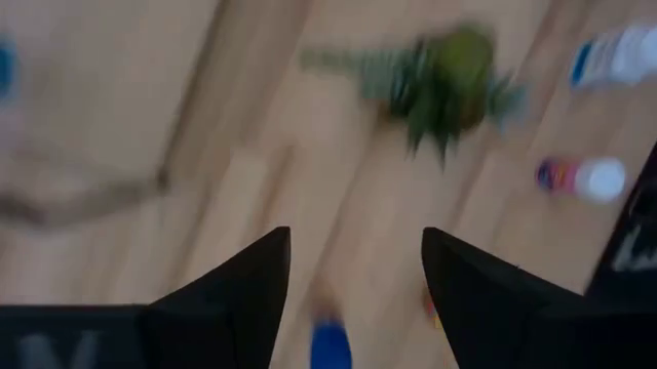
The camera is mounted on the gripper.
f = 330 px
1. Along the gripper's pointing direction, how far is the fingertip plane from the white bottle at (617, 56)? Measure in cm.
About 25.6 cm
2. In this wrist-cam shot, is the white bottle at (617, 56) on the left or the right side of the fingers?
Right
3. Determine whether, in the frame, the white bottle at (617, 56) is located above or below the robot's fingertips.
Above
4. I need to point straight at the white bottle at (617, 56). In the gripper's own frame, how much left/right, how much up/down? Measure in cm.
Right: 27.3 cm, up: 6.6 cm
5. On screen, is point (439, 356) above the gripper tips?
No
